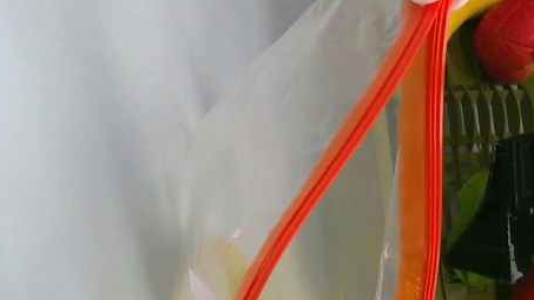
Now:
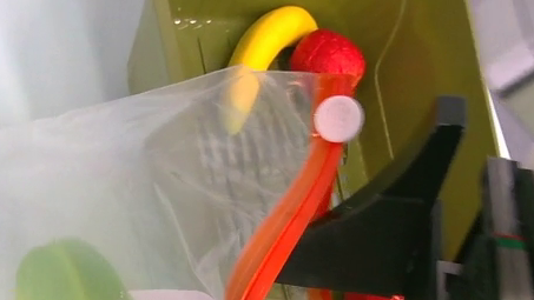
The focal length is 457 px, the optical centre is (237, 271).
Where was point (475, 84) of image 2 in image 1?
out of view
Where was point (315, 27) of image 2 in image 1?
out of view
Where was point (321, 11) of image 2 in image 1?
out of view
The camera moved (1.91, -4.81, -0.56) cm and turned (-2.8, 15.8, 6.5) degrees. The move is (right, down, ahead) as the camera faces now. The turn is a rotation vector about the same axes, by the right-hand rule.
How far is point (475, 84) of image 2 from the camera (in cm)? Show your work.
In image 1: out of view, so can't triangulate
Depth by eye ≈ 38.3 cm
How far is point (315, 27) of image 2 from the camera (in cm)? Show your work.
In image 1: out of view, so can't triangulate
Depth by eye ≈ 43.5 cm
